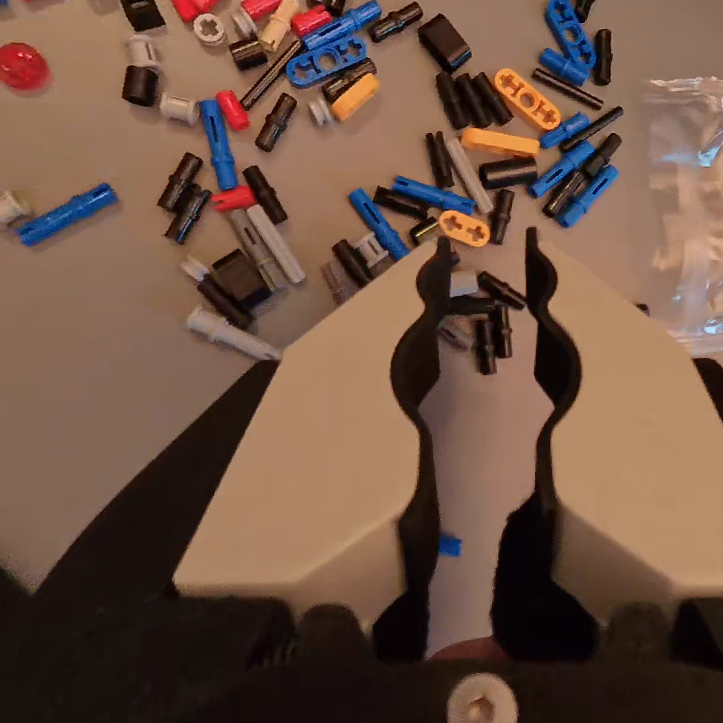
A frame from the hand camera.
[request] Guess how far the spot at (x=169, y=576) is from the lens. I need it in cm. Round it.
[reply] Close to 7 cm.
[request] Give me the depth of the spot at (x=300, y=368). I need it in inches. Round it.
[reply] Roughly 4 in.
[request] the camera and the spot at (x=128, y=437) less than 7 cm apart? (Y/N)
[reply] N
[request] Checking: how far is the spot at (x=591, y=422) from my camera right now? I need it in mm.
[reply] Its depth is about 79 mm.
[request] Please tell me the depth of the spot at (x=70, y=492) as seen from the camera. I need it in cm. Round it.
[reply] Somewhere near 18 cm.
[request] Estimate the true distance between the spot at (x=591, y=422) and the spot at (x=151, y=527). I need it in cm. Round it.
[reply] It's about 6 cm.
